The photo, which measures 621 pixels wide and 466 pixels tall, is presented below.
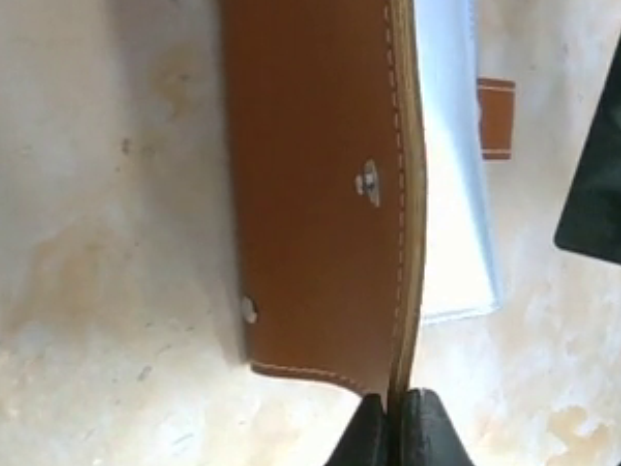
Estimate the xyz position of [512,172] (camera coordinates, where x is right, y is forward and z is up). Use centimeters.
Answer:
(6.6, 28.7, 1.9)

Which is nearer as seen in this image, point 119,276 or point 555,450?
point 119,276

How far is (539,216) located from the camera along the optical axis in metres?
0.301

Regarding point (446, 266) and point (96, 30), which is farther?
point (446, 266)

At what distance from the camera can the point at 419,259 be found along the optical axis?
13.8cm

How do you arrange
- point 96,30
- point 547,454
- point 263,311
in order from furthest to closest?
point 547,454 → point 263,311 → point 96,30

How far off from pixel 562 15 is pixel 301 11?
0.521 feet

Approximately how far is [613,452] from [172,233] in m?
0.247

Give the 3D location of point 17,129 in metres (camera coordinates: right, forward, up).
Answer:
(-0.053, 0.172, 0.019)

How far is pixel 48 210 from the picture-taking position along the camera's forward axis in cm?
17.7

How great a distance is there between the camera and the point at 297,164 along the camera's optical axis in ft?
0.587

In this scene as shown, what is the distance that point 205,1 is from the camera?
19.8 centimetres

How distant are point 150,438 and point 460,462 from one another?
0.349ft

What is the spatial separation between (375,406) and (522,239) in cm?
17.3

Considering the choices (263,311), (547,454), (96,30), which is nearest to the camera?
(96,30)

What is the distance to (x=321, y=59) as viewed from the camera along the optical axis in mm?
161

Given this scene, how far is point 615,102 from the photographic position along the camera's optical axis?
8.79 inches

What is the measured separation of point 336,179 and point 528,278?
0.156 m

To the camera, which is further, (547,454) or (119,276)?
(547,454)

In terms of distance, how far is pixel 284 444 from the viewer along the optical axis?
22.8 cm

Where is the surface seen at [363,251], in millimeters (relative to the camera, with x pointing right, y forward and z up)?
(10, 158, -3)

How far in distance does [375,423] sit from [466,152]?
0.109 m

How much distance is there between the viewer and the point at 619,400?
1.186 ft
